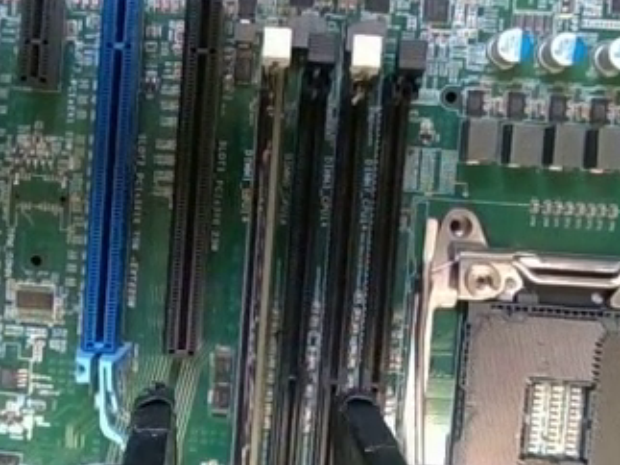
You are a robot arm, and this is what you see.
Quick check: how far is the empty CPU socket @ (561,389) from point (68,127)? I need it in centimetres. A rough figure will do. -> roughly 14 cm
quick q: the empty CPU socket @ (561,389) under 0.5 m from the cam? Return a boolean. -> true
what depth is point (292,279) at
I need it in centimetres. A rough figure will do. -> 19 cm, roughly.
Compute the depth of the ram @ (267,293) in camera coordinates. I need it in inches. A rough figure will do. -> Maybe 8 in.
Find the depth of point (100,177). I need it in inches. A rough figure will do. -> 7 in or so.
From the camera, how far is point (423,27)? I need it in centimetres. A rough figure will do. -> Maybe 19 cm.
